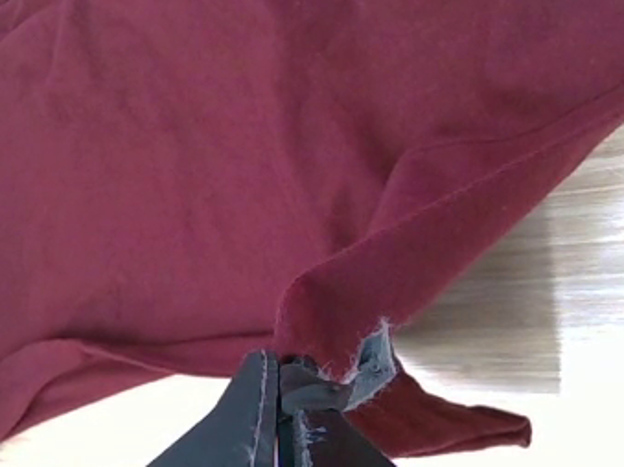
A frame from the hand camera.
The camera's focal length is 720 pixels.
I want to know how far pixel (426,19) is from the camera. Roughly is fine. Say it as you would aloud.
thirty-two centimetres
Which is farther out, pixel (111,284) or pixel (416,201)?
pixel (111,284)
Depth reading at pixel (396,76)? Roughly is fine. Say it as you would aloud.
thirty-three centimetres
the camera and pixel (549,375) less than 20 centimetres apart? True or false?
false
